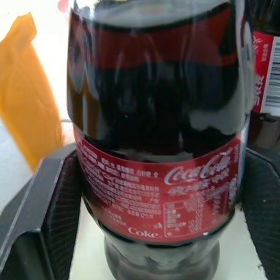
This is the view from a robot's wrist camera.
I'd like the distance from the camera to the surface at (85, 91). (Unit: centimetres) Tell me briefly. Looking through the camera, the surface at (85, 91) is about 6.3 centimetres away.
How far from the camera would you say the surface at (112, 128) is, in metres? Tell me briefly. From where the picture was taken, the surface at (112, 128) is about 0.061 metres away.
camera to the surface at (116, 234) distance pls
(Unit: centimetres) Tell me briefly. Along the camera's viewing axis, the surface at (116, 234) is 7.9 centimetres out.
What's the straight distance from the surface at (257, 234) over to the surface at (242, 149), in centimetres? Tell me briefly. The surface at (242, 149) lies at a distance from the surface at (257, 234) of about 2.5 centimetres.
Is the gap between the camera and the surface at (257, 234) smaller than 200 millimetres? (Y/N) Y
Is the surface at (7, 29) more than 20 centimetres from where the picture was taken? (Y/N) N
